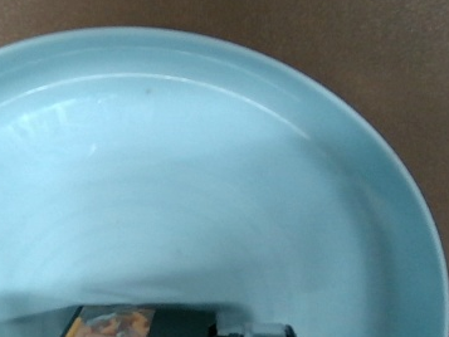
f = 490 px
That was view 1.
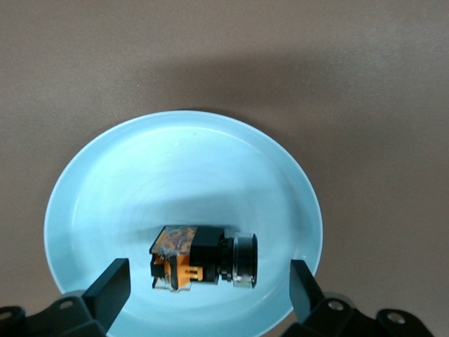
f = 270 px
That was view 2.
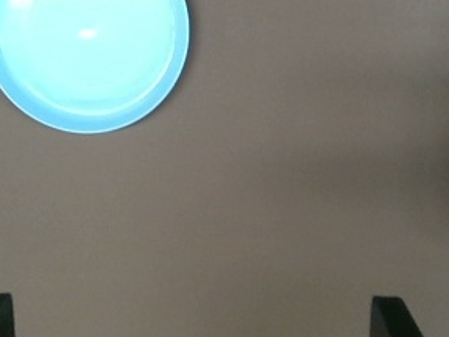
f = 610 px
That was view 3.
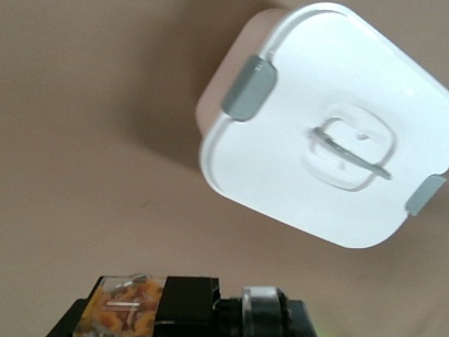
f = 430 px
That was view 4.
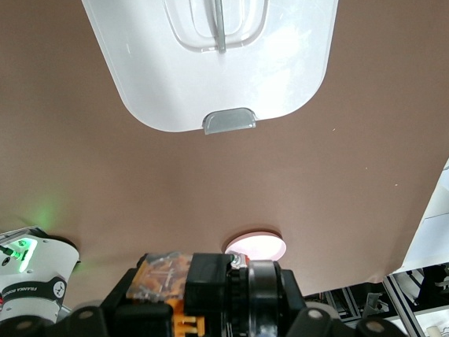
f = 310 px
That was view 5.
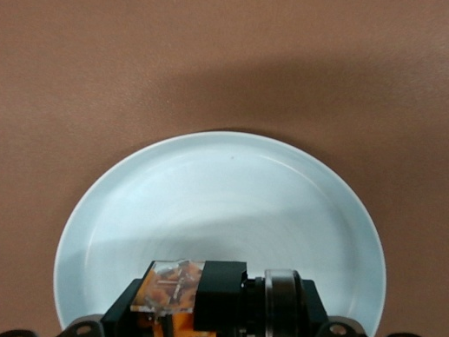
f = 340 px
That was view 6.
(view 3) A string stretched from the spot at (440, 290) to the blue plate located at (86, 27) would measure 42.5 centimeters.
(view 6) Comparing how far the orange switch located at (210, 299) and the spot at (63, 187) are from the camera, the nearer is the orange switch located at (210, 299).
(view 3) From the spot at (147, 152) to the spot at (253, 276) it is 16.0 centimeters.
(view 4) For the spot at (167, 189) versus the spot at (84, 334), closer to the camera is the spot at (84, 334).
